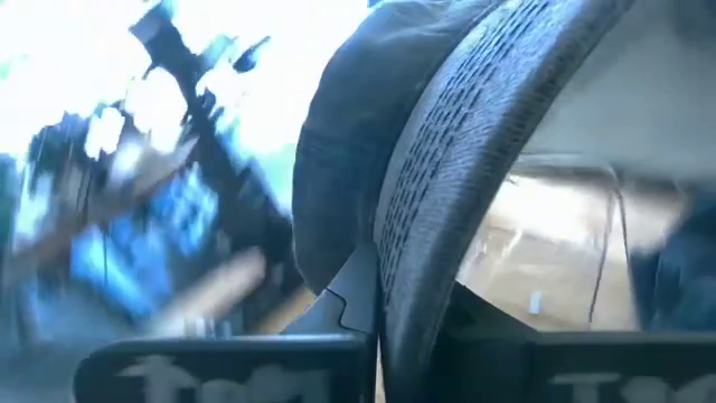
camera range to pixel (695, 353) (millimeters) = 35
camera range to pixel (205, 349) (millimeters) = 34
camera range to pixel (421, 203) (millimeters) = 75
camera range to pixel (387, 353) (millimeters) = 68
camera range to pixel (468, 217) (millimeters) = 60
